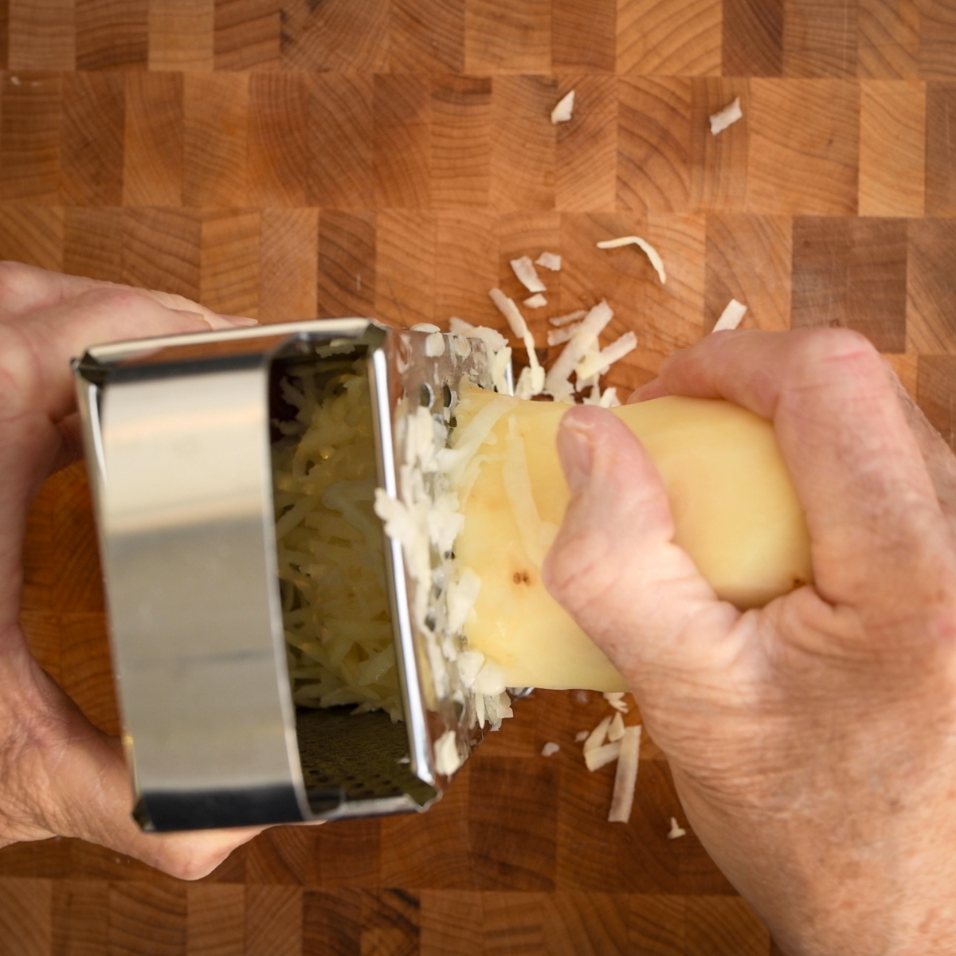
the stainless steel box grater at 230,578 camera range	10.2 inches
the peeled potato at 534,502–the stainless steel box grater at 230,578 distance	3.7 inches
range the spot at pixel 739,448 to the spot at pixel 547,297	6.4 inches
